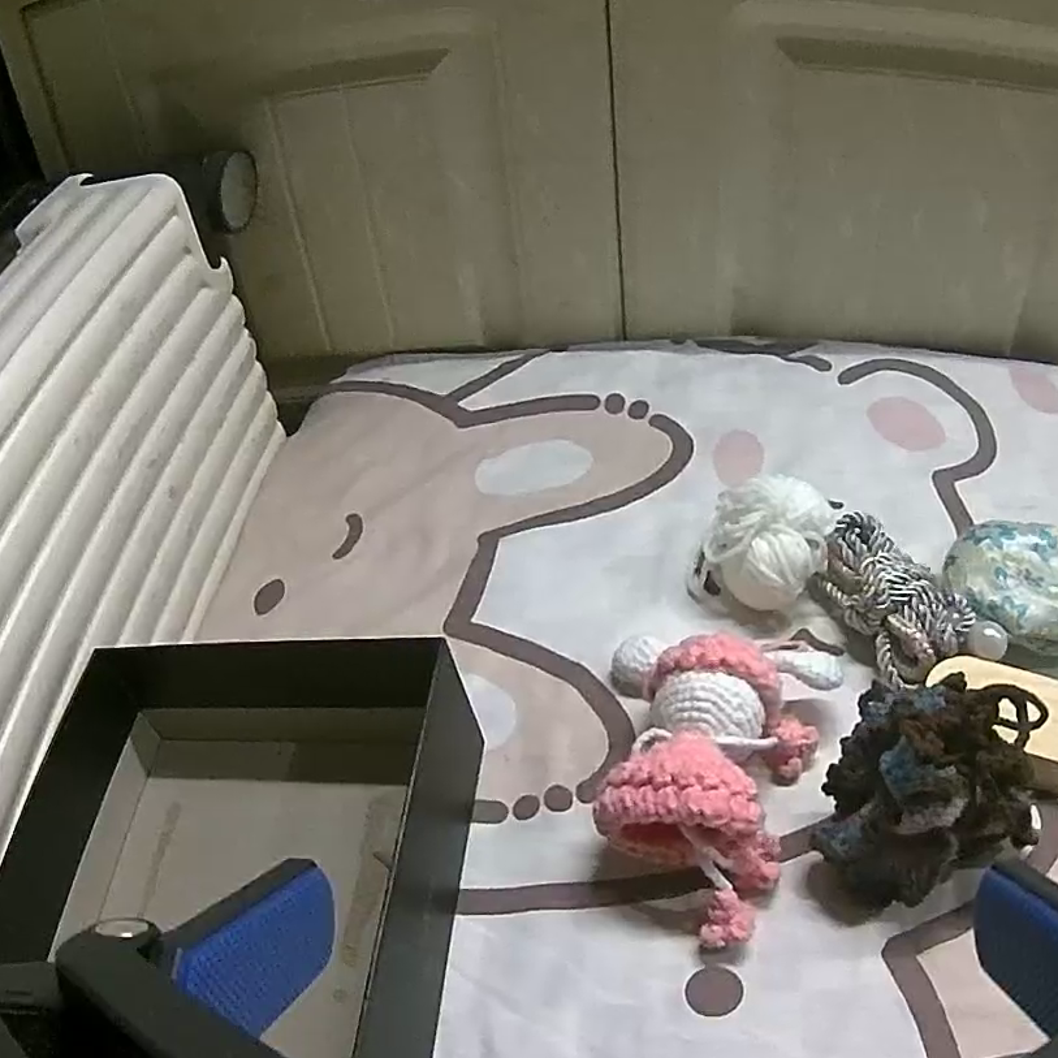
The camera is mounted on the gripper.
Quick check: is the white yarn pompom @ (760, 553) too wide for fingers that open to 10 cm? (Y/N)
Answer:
N
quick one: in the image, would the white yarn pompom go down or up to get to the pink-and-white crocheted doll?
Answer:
down
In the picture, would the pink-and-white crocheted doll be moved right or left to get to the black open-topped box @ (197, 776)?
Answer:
left
